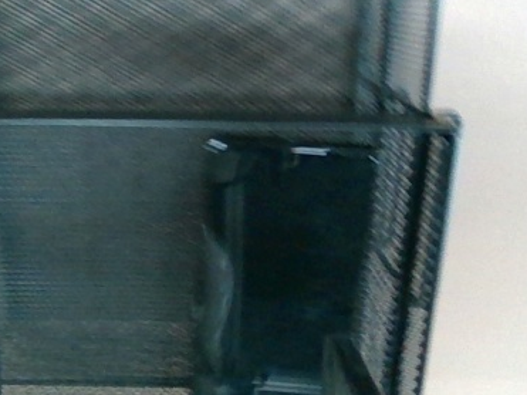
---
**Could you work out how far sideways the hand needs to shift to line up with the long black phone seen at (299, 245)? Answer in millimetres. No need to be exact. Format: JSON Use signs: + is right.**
{"right_mm": 53}

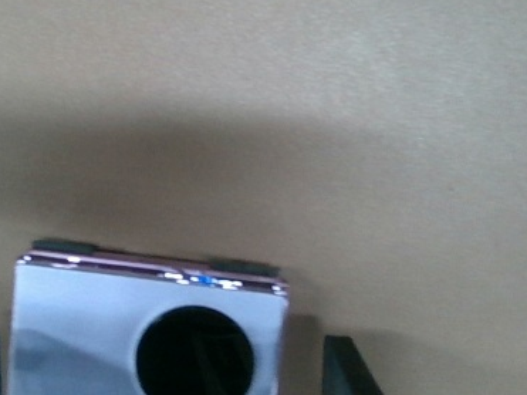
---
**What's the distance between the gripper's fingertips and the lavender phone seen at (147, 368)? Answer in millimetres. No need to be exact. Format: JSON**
{"result_mm": 17}

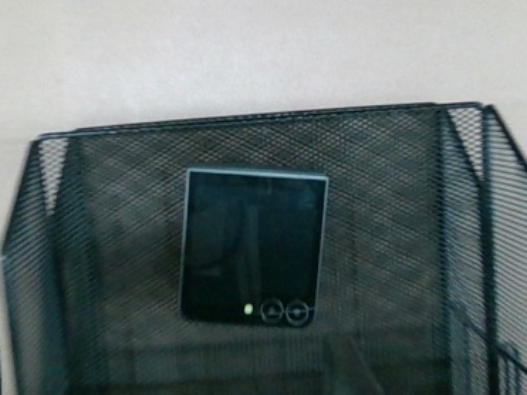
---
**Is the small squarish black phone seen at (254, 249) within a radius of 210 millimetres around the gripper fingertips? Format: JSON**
{"result": true}

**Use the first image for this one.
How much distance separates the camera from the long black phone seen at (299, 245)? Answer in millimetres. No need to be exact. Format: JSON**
{"result_mm": 235}

